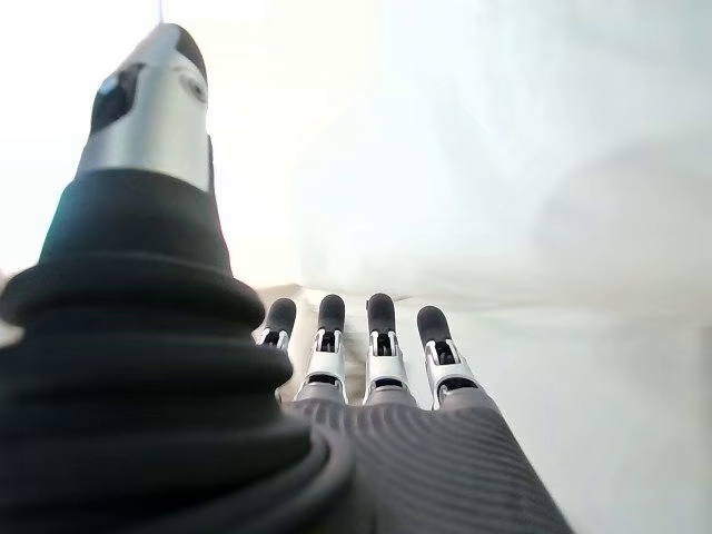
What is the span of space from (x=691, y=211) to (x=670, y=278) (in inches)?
2.15

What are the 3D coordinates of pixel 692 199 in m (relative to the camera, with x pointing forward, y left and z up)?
(0.280, -0.282, 0.037)

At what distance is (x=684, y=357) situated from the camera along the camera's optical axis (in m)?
0.286

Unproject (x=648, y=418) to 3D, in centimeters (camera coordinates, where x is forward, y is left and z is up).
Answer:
(31.0, -27.3, -14.9)

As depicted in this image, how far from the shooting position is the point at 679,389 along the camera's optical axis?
29.0 centimetres

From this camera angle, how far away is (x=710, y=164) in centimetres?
27.5

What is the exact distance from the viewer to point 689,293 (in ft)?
0.923

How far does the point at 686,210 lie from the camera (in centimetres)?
28.2

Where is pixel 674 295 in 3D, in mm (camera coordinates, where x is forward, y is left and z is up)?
(288, -275, -39)

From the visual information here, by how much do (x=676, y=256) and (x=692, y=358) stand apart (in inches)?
3.21

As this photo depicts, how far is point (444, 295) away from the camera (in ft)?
1.744

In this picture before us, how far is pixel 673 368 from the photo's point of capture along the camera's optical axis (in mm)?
292

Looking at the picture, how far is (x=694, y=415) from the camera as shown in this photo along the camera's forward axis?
28.4 centimetres

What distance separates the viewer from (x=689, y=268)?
0.282 meters

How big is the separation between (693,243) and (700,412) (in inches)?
5.29
